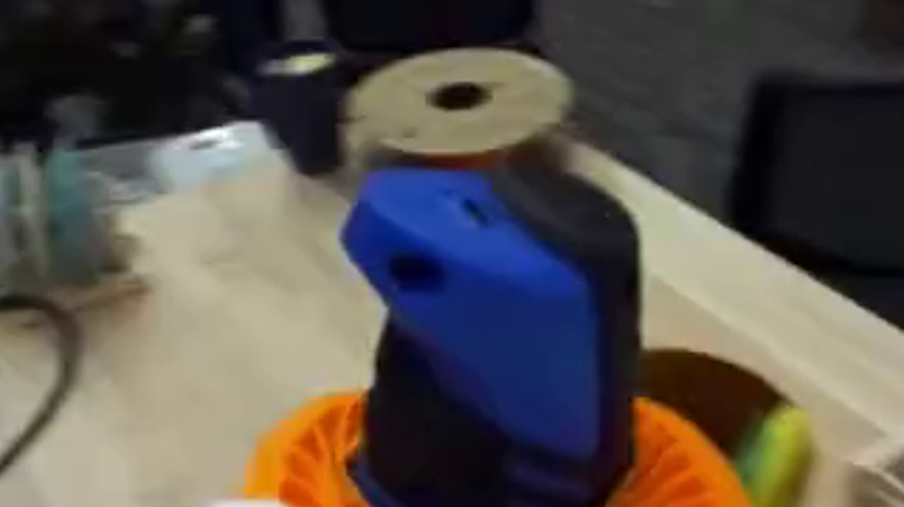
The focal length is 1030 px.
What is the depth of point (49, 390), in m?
0.786
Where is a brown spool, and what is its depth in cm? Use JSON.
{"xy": [460, 105], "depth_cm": 105.4}
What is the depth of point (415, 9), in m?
2.083
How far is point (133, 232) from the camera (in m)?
0.964
